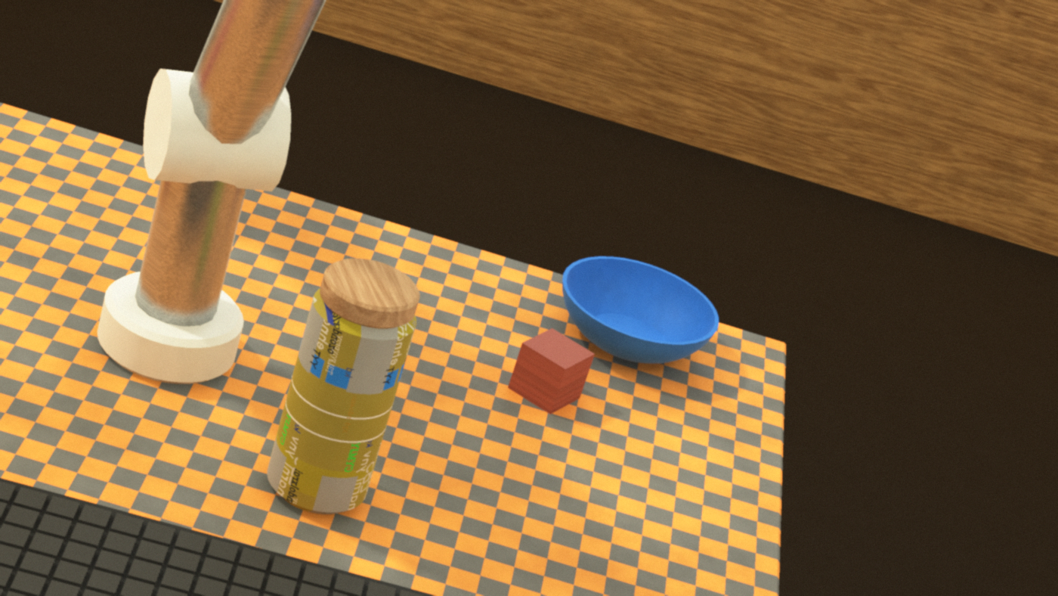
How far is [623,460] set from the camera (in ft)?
5.067

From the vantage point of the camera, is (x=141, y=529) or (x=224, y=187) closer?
(x=141, y=529)

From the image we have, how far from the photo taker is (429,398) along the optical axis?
154.4cm

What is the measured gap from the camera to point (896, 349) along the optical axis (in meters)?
3.846

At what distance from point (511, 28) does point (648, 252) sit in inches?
24.76

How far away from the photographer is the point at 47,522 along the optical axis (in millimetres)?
1283

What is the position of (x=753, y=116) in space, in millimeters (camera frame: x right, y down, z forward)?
(429, -348, 4316)

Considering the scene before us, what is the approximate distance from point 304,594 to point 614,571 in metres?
0.229

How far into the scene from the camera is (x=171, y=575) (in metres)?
1.272

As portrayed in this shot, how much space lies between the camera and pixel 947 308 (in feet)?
13.251

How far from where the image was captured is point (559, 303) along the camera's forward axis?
171.5 cm

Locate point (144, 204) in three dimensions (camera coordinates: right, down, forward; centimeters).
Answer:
(-28.5, -6.9, 166.9)

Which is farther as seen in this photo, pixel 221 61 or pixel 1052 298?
pixel 1052 298

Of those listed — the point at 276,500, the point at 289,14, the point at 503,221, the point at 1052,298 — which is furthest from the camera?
the point at 1052,298

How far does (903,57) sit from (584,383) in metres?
2.767

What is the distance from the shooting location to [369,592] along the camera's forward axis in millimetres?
1309

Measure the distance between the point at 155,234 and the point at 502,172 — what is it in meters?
2.582

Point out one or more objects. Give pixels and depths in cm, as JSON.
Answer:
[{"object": "block", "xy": [551, 370], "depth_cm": 156.0}]
